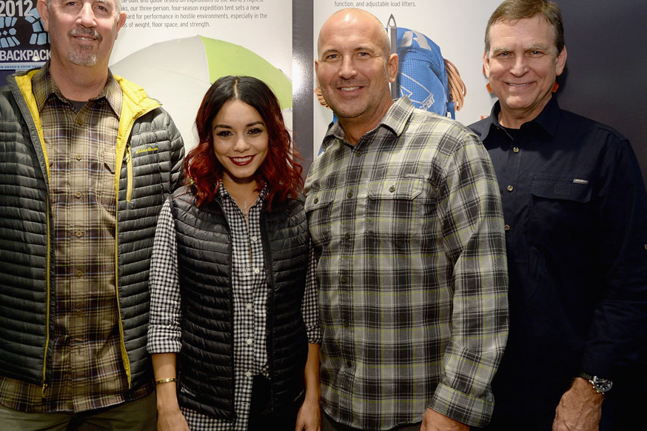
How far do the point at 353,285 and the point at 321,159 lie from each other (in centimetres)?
49

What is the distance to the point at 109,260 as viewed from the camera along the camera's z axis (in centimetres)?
162

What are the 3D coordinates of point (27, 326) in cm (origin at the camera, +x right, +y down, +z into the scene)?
(-99, 37, 156)

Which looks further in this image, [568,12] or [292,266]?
[568,12]

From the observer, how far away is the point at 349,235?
1.51 metres

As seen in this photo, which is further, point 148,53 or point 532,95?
point 148,53

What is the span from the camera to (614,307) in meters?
1.55

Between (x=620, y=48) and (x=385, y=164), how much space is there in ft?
4.53

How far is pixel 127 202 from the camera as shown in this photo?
63.9 inches

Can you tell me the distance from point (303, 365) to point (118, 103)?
1.14 metres

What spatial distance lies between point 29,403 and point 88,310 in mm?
364

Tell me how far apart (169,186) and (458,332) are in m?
1.11

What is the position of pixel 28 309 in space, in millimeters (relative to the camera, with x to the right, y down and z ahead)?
(-988, 314, 1559)

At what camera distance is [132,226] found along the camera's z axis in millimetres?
1622

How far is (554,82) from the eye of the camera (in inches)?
66.9

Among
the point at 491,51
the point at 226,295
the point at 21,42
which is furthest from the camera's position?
the point at 21,42

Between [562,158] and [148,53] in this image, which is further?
[148,53]

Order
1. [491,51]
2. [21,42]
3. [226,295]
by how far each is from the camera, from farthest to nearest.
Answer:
1. [21,42]
2. [491,51]
3. [226,295]

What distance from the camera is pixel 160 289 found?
1451 millimetres

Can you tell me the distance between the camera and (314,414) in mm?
1582

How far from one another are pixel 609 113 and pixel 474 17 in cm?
73

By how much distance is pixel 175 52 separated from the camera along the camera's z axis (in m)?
2.09

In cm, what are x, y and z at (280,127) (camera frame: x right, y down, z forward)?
(-14, -29, 161)
